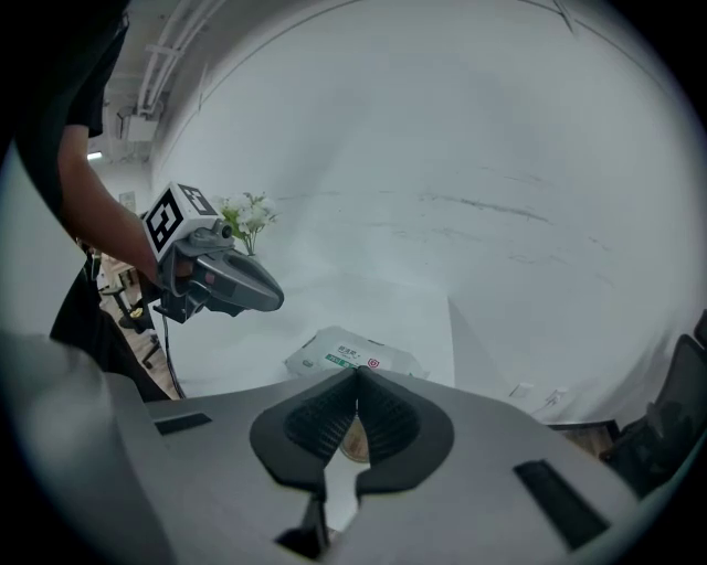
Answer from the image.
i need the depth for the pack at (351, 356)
Around 25.5cm.

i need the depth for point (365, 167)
Around 52.3cm.

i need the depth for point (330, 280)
Around 64.5cm.

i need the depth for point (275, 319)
Around 41.8cm.

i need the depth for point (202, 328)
Around 35.5cm.

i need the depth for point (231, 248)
Around 21.1cm.

